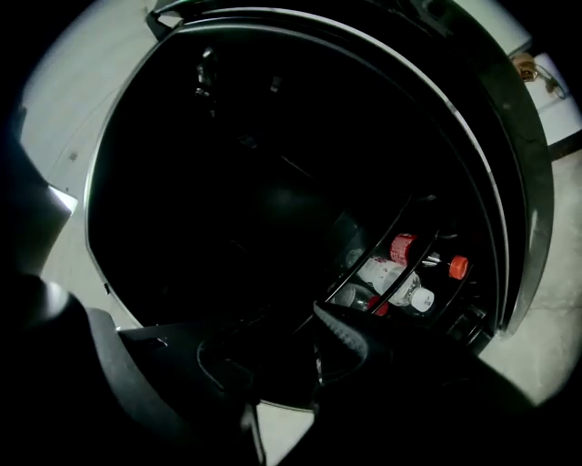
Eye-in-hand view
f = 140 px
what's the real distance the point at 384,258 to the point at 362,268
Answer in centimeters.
5.0 centimeters
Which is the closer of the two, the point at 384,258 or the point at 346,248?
the point at 384,258
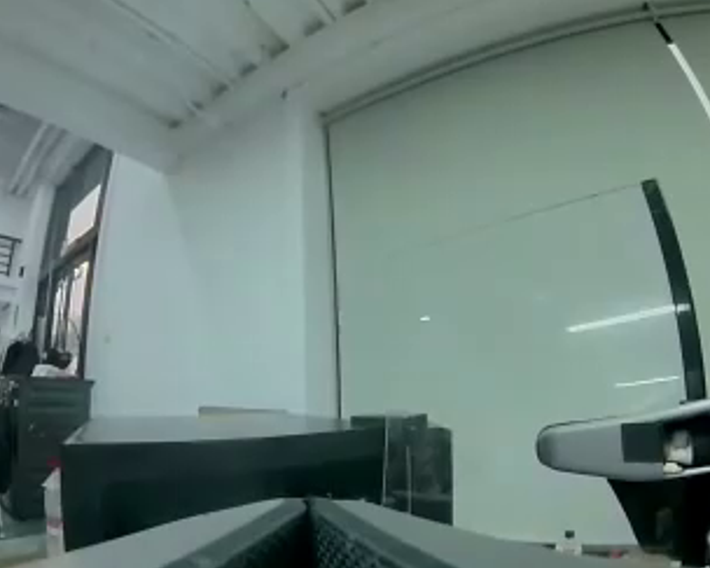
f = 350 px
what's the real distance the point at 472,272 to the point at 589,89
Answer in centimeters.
109.2 centimeters
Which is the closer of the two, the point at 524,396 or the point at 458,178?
the point at 524,396
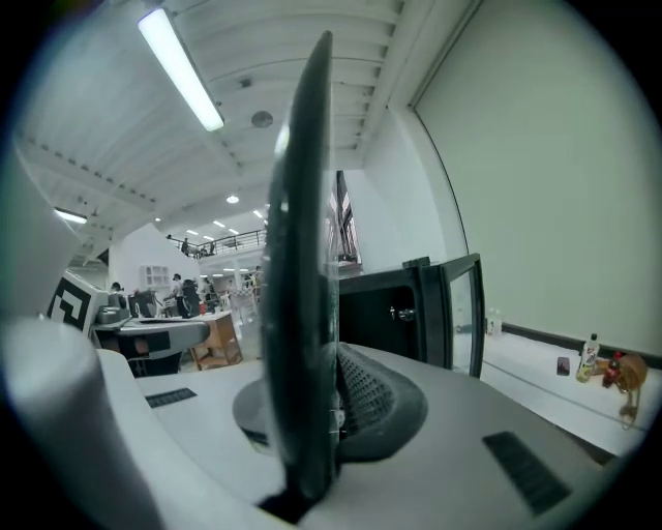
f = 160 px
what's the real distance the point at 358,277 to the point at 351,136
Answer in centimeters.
271.9 centimeters
